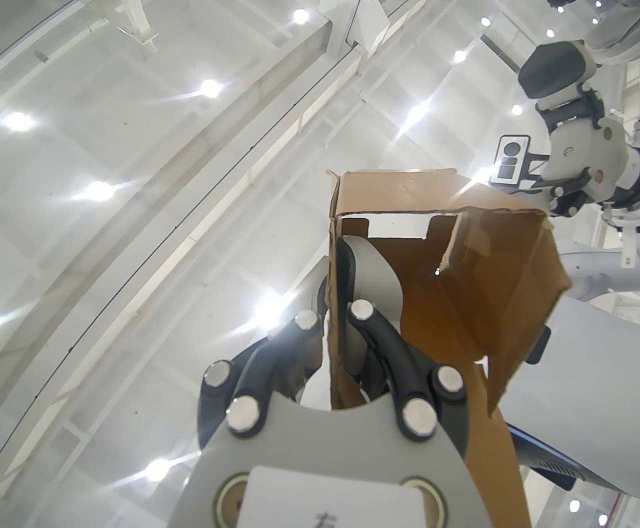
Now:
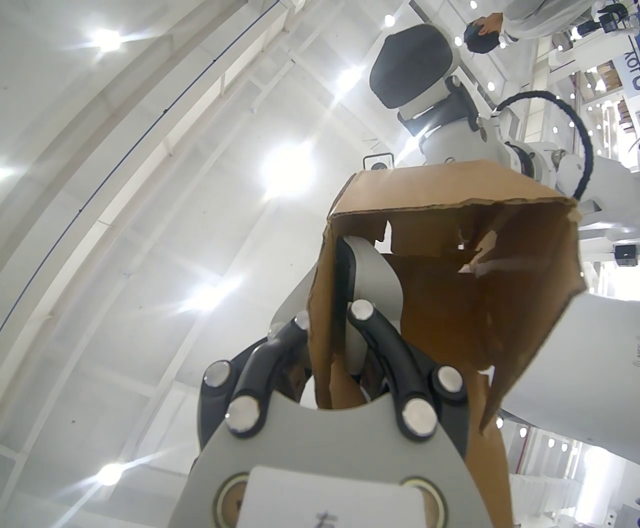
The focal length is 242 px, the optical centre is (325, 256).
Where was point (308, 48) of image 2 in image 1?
[379, 88]
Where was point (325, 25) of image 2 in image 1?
[396, 66]
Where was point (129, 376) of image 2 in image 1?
[191, 377]
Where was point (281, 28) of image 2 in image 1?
[354, 72]
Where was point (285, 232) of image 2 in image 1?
hidden
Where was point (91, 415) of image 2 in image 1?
[154, 408]
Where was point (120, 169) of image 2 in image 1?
[209, 195]
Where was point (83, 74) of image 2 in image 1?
[189, 117]
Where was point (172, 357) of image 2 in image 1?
hidden
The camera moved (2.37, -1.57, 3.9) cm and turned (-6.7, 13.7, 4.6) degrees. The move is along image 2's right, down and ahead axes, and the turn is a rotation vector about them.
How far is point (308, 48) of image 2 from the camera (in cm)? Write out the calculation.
Match in image 1: (379, 88)
Lens distortion: too large to triangulate
Depth ≈ 414.7 cm
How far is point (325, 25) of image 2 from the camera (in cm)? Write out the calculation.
Match in image 1: (396, 66)
Lens distortion: too large to triangulate
Depth ≈ 421.0 cm
